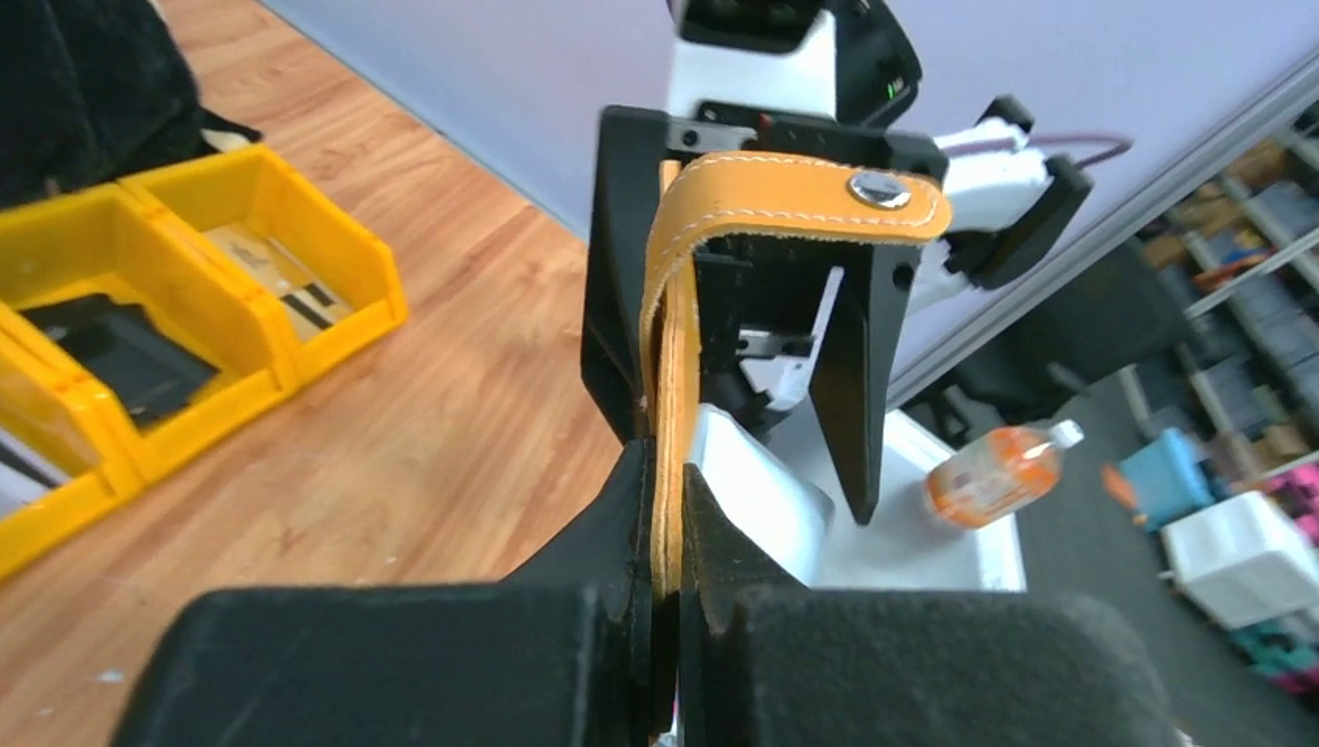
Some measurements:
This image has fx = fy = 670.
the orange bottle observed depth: 846 millimeters
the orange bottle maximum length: 209 millimeters
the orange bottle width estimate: 101 millimeters
